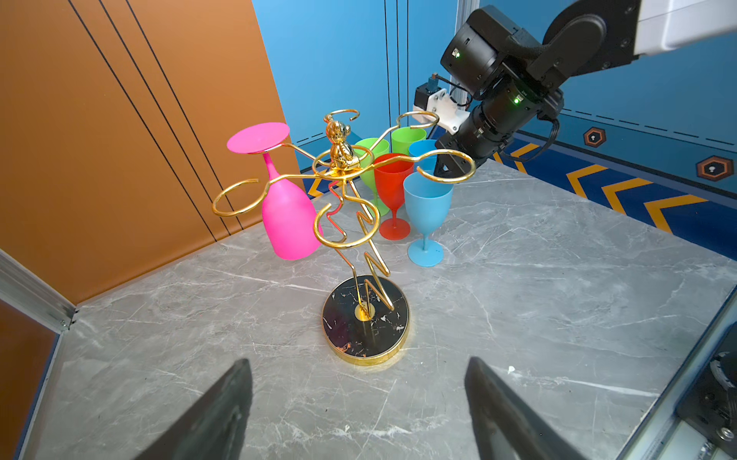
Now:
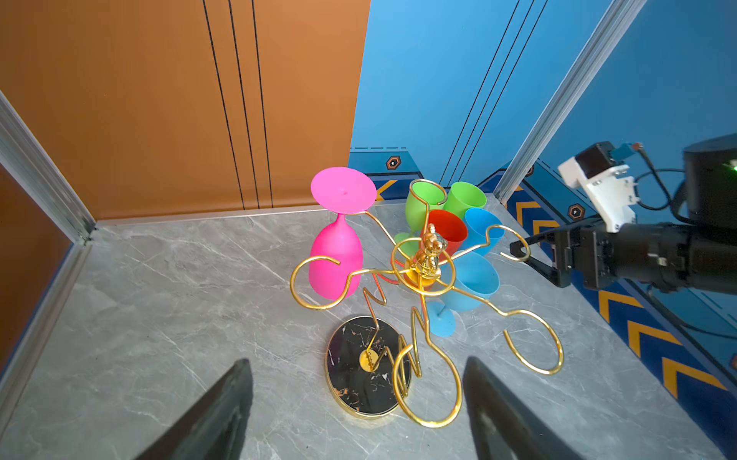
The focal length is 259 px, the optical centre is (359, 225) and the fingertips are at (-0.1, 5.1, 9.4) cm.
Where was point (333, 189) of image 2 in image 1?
[250, 141]
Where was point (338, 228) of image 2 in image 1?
[274, 181]
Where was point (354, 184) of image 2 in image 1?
[269, 131]
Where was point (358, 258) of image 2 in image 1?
[306, 206]
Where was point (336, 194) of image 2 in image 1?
[254, 143]
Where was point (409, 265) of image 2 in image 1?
[331, 167]
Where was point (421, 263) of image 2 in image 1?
[338, 157]
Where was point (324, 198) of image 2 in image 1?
[241, 148]
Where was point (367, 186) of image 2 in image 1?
[282, 128]
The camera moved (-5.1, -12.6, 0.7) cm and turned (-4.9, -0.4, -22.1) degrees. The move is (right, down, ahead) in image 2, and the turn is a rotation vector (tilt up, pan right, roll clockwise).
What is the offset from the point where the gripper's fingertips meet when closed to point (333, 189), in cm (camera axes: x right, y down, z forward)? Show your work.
Match in image 1: (250, 141)
Lens distortion: small
With the camera's turn undone = (250, 141) rotated by (4.9, 0.4, 22.1) degrees = (293, 80)
Disparity in y = 80 - 189 = -109 px
Pixels from centre = 80 - 225 = -145 px
Depth = (focal length * move down - pixels from centre * move ahead) / disparity = (259 * (-12.6) - (-145) * 0.7) / (-109) = (-3263.4 - (-101.5)) / (-109) = -3161.9 / (-109) = 29.0 cm
Right of the camera ~ -3.0 cm
Down from the camera ~ -3.8 cm
Offset = (right, down, depth) - fingertips = (-3.0, -3.8, 29.0) - (-0.1, 5.1, 9.4) = (-2.9, -8.9, 19.6) cm
Would closing now pinch that exact spot? no
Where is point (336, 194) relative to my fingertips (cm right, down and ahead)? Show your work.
Match in image 1: (254, 143)
Lens distortion: small
With the camera's turn undone = (254, 143) rotated by (4.9, 0.4, 22.1) degrees = (296, 84)
Disparity in y = 84 - 194 = -110 px
Pixels from centre = 84 - 225 = -141 px
Depth = (focal length * move down - pixels from centre * move ahead) / disparity = (259 * (-12.6) - (-141) * 0.7) / (-110) = (-3263.4 - (-98.7)) / (-110) = -3164.7 / (-110) = 28.8 cm
Right of the camera = (x - centre x) * depth / focal length = (336 - 359) * 28.8 / 259 = -2.6 cm
Down from the camera = (y - centre y) * depth / focal length = (194 - 225) * 28.8 / 259 = -3.4 cm
Offset = (right, down, depth) - fingertips = (-2.6, -3.4, 28.8) - (-0.1, 5.1, 9.4) = (-2.5, -8.5, 19.4) cm
Would closing now pinch that exact spot? no
